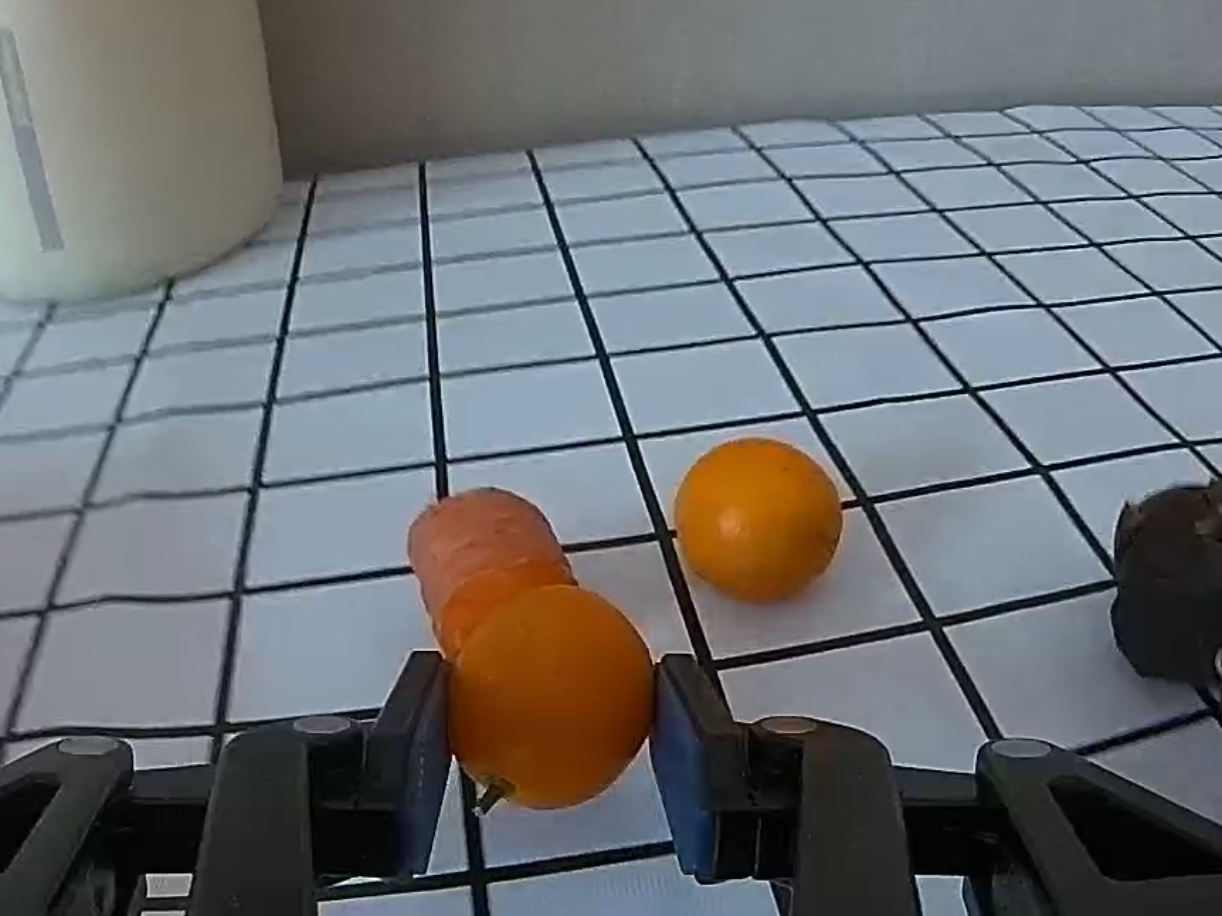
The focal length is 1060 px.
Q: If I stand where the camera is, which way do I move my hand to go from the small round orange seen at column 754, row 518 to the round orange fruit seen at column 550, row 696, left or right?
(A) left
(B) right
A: A
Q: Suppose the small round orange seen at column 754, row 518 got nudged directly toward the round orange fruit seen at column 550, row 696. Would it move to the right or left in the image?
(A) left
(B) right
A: A
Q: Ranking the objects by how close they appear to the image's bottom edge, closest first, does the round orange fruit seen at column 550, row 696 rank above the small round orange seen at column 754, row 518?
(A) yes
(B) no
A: A
